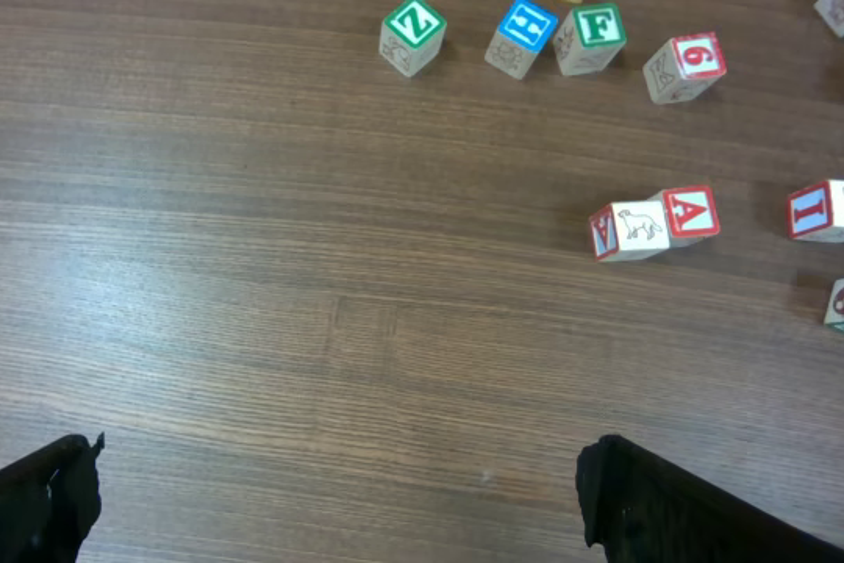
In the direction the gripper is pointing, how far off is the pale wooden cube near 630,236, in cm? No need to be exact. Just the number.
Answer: 20
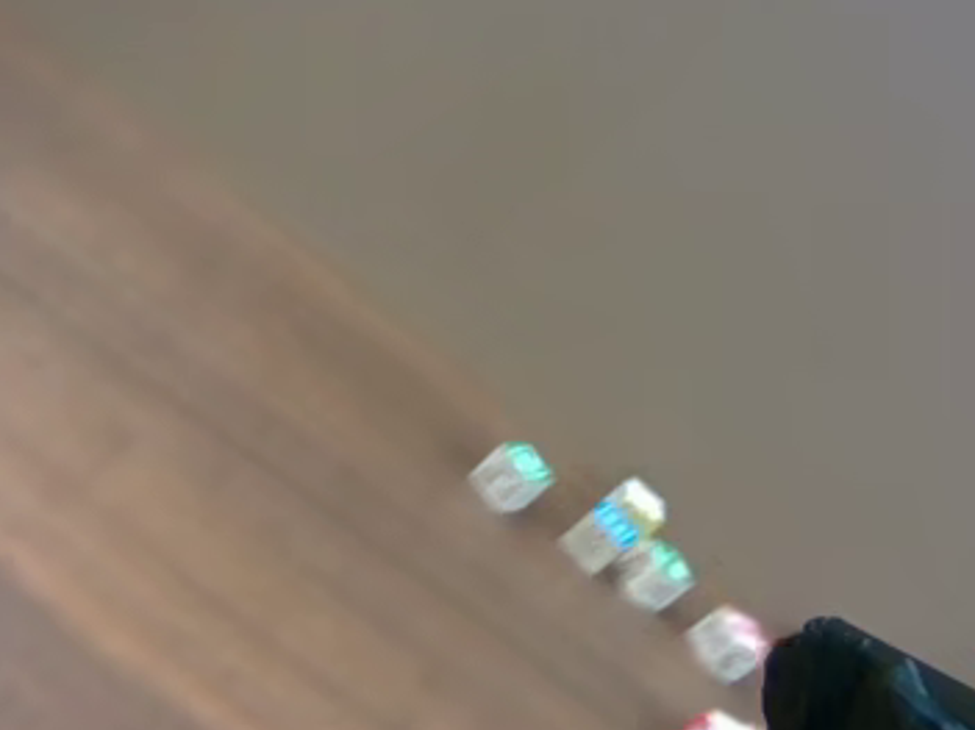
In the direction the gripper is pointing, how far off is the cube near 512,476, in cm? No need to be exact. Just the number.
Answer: 37
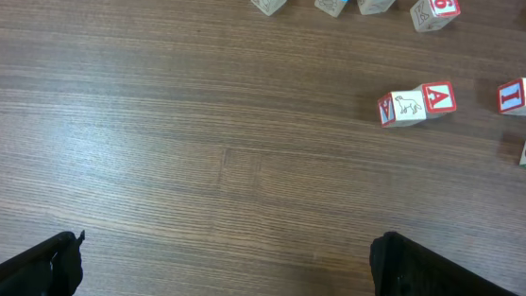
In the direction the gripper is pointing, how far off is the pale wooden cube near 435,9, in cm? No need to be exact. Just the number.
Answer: 27
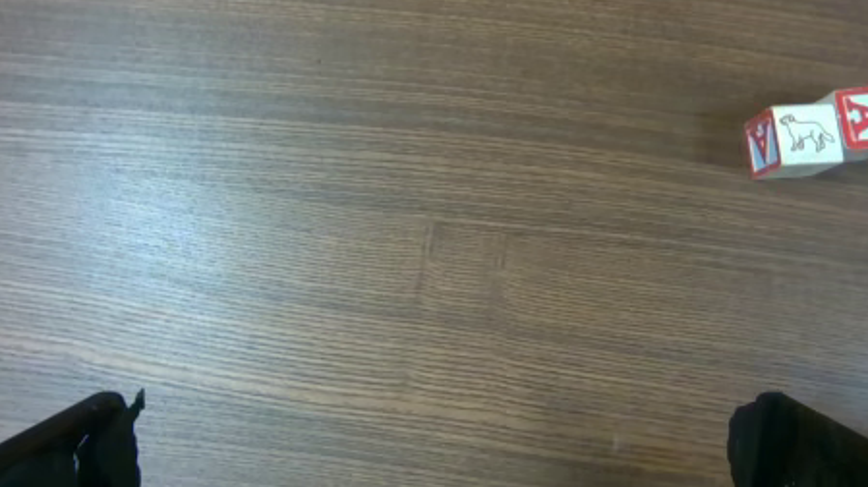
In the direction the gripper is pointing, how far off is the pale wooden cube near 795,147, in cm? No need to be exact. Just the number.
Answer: 20
